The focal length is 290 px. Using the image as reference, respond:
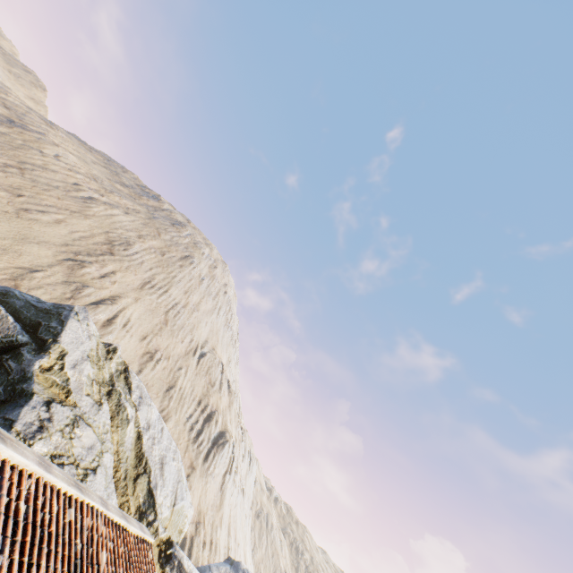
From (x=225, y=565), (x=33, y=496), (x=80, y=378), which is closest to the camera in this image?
(x=33, y=496)

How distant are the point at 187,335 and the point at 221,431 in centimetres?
1656

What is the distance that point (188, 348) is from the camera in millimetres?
47719

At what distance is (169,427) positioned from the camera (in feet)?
111

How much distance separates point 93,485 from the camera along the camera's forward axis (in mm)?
10281

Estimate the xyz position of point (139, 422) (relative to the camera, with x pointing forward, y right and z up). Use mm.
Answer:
(14477, -7442, -6854)

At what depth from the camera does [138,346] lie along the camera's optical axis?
36.2m

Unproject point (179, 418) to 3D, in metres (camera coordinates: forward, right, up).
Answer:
(36.44, -13.61, -16.80)

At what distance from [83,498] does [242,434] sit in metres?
58.1

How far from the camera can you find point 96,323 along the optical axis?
100 ft

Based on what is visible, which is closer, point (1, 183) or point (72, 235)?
point (1, 183)

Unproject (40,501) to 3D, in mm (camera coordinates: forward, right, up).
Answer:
(4113, -3528, -3091)

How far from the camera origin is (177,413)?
36469 millimetres

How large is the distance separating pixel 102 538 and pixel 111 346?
39.9 ft

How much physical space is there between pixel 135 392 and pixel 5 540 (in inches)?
520

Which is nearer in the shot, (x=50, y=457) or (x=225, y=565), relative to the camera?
(x=50, y=457)

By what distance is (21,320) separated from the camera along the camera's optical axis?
13.4 m

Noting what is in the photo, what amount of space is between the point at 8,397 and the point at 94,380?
314 cm

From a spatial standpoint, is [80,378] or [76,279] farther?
[76,279]

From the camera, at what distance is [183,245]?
2518 inches

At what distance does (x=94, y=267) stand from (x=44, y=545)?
3724 cm

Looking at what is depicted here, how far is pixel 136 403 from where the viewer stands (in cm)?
1492

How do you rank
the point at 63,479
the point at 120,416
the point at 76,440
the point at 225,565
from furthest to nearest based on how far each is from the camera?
the point at 225,565 → the point at 120,416 → the point at 76,440 → the point at 63,479
